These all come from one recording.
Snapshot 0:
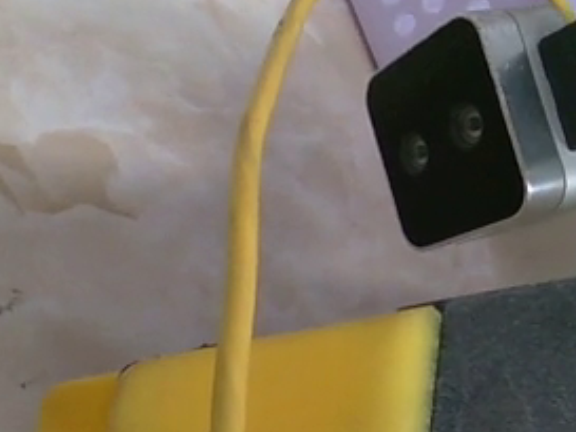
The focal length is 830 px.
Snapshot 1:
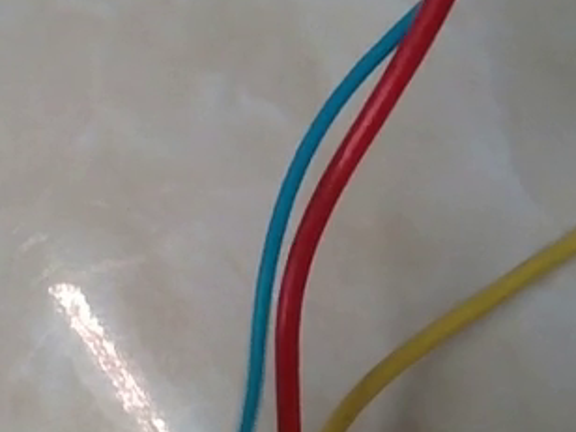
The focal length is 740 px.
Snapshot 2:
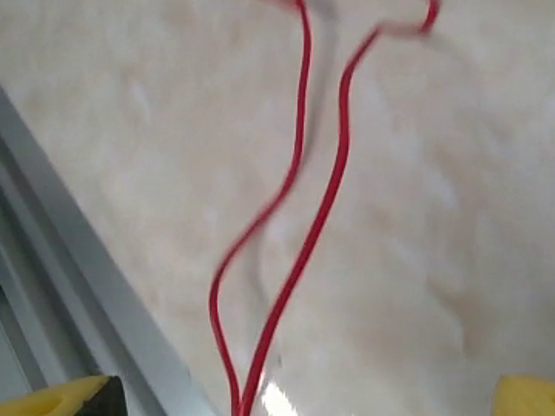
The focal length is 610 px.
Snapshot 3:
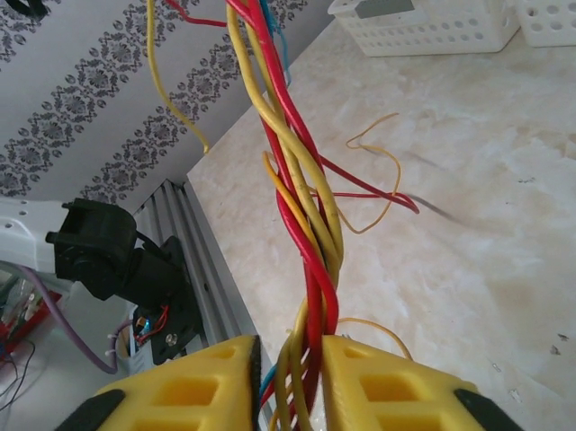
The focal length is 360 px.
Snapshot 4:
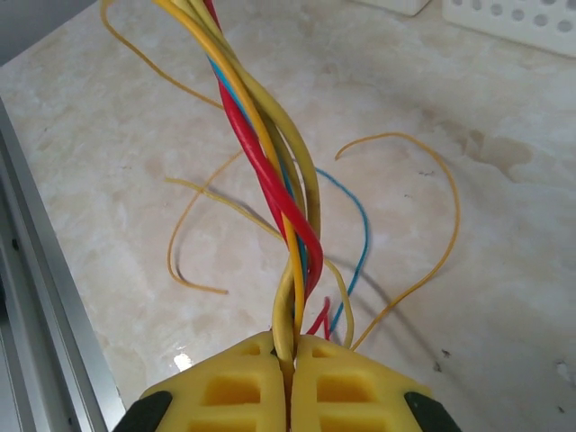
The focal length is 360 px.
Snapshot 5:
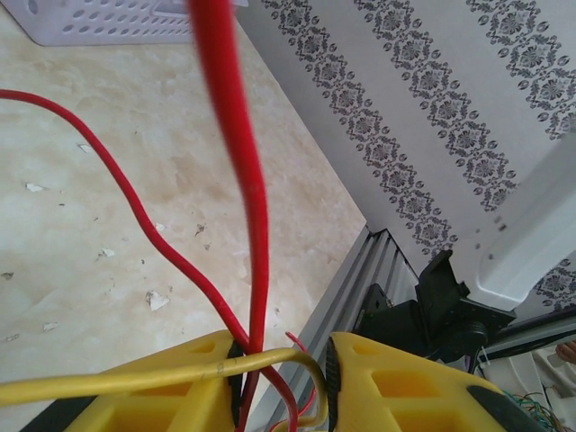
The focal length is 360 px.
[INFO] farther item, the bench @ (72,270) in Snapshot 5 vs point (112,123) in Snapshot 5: Point (112,123) in Snapshot 5.
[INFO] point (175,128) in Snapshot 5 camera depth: 32.9 cm.
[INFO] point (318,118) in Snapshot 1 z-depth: 11.9 cm.
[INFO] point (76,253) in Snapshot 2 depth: 28.2 cm.
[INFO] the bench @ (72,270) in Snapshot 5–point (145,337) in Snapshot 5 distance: 5.7 cm.
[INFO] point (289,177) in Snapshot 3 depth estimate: 10.1 cm.
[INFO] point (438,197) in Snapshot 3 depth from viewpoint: 28.4 cm.
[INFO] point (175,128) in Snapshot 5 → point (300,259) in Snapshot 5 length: 18.7 cm.
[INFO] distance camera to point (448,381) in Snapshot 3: 6.6 cm.
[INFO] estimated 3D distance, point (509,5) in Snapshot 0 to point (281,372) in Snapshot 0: 23.7 cm.
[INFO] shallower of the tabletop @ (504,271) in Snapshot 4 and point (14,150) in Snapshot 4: The tabletop @ (504,271) in Snapshot 4.
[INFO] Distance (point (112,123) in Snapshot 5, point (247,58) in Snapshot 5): 35.5 cm.
